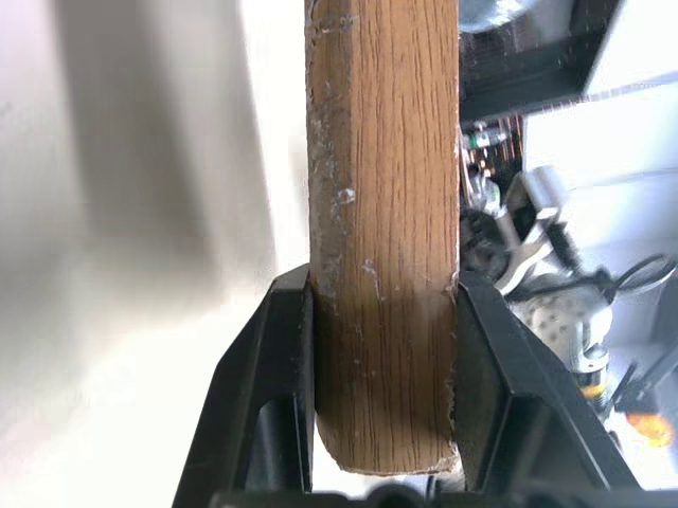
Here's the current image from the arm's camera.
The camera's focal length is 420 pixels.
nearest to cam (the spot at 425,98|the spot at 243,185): spot at 425,98
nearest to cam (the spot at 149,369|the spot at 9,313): spot at 9,313
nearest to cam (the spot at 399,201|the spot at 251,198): spot at 399,201
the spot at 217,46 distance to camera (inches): 7.4
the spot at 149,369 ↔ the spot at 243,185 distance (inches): 3.7
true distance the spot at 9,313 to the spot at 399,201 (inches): 3.6
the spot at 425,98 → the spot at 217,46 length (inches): 5.9
